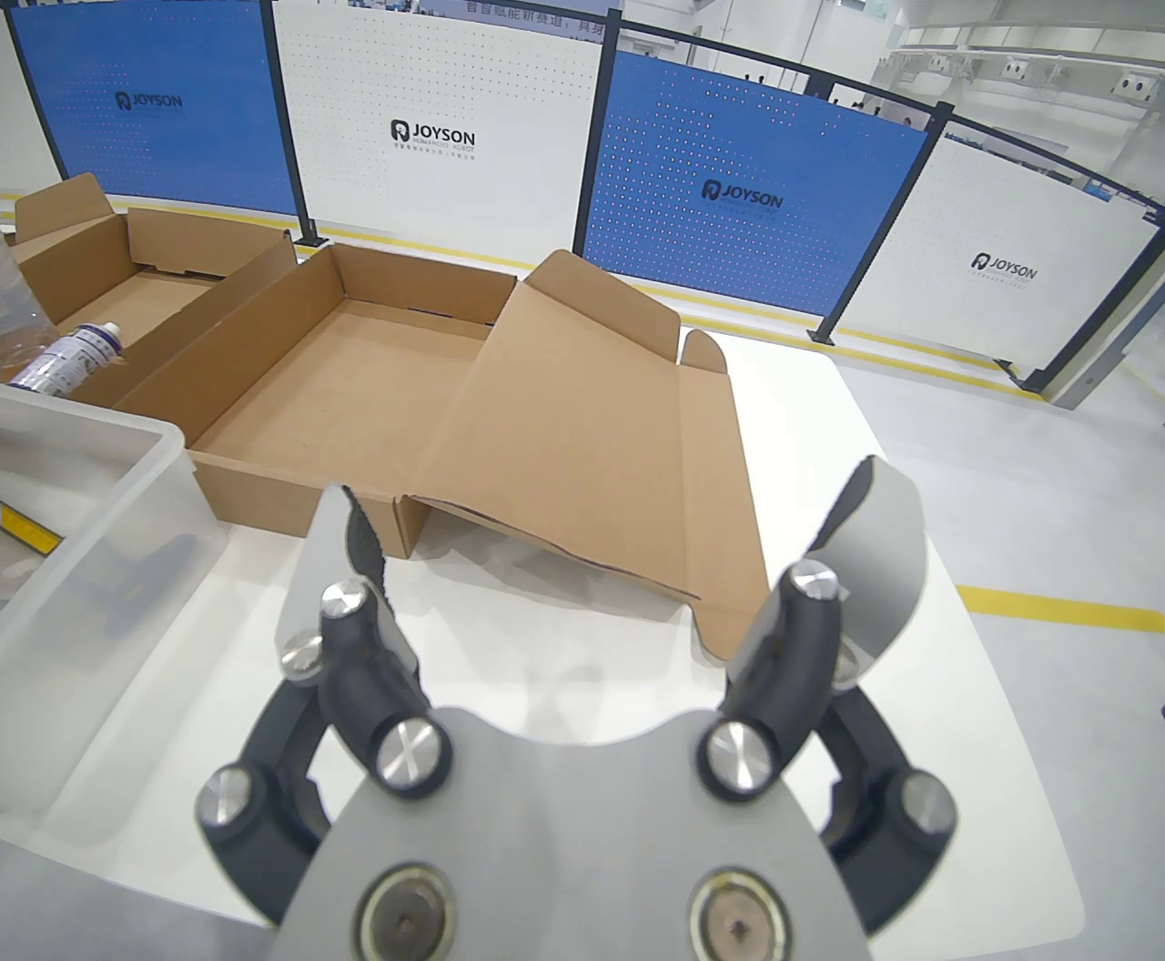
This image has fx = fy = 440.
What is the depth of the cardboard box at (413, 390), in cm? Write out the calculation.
Physical span ≈ 48.2 cm
Opposite edges: (207, 333), (748, 484)
Span in the image = √((748 - 207)² + (484 - 333)²) = 562 px
Distance from the camera = focal length · physical span / span in the image = 440 · 48.2 / 562 = 37.7 cm
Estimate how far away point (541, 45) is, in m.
1.750
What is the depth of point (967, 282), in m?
2.212
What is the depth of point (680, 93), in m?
1.820
